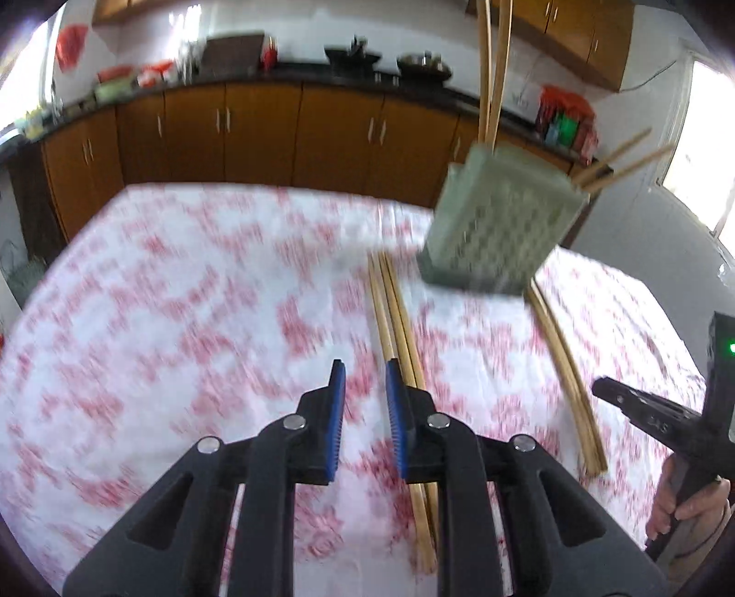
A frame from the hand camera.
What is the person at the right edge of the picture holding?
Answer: A black hand-held gripper device
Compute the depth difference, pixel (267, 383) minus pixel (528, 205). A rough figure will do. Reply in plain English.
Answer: Estimated -3 cm.
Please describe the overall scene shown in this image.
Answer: The image shows a kitchen with a table in the foreground covered by a white cloth with a reddish floral pattern. Several wooden sticks lie on the table near a grey-green perforated container that holds more sticks, and black gripper fingers extend into view from the bottom. Wooden cabinets and a dark countertop bearing pans and other items line the background, and a hand holding another device is visible at the right.
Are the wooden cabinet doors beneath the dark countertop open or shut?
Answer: The cabinet doors beneath the countertop are shut.
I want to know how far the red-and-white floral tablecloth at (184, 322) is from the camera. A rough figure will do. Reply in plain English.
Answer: 18 cm or so.
